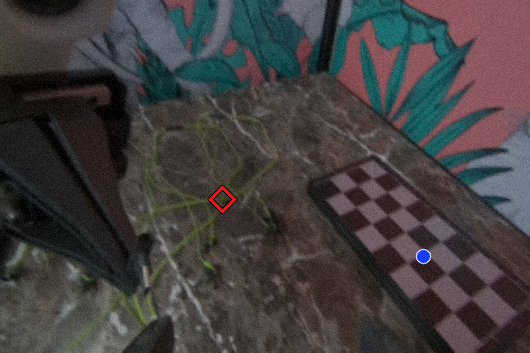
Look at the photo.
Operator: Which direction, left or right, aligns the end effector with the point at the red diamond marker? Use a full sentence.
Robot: Relative to the end effector, the point at the red diamond marker falls on the left.
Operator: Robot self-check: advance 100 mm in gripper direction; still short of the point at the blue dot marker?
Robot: yes
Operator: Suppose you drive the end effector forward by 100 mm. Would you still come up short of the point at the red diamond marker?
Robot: yes
